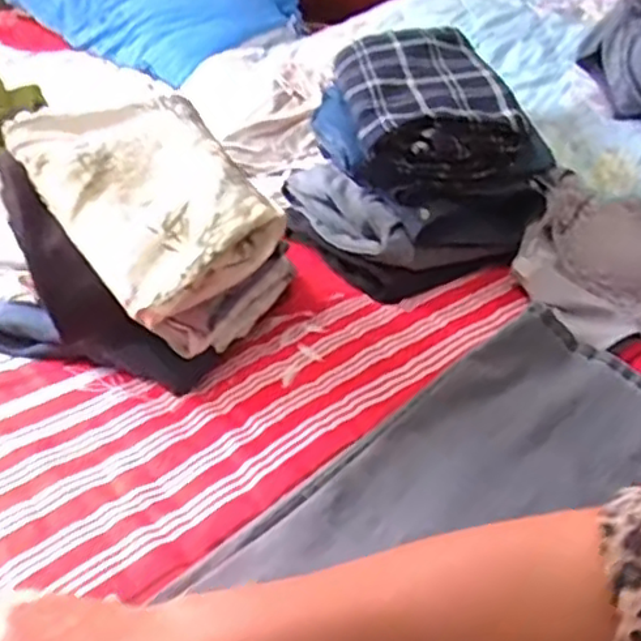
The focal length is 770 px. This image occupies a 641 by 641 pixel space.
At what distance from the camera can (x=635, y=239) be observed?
81.9 centimetres

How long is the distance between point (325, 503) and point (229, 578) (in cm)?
9.7

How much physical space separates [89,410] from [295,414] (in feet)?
0.621

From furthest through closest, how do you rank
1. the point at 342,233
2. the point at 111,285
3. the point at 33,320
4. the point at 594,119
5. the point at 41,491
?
the point at 594,119
the point at 342,233
the point at 33,320
the point at 111,285
the point at 41,491

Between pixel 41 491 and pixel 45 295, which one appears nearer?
pixel 41 491

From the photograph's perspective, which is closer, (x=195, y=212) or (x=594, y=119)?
(x=195, y=212)

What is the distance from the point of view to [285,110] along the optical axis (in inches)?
46.41

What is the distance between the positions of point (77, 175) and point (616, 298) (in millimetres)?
557

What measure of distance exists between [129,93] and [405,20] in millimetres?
520

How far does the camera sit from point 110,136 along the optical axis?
0.749m

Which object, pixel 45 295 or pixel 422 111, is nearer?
pixel 45 295

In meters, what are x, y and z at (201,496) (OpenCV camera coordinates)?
(-0.096, 0.142, 0.617)

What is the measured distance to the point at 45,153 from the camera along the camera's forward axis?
72.2 cm

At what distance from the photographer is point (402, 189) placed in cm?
80.6

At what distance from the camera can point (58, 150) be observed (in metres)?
0.731

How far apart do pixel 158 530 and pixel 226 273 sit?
23.1 cm

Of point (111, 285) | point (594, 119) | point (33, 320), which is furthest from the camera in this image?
point (594, 119)

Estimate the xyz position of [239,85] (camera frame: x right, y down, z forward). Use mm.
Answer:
(-134, -389, 1276)

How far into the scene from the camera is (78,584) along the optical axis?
1.799ft

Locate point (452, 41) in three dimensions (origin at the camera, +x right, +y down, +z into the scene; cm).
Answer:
(16.1, -34.2, 94.3)

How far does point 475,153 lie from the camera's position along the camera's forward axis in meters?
0.790

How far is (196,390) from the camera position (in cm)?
72.4

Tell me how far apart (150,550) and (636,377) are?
1.511 ft
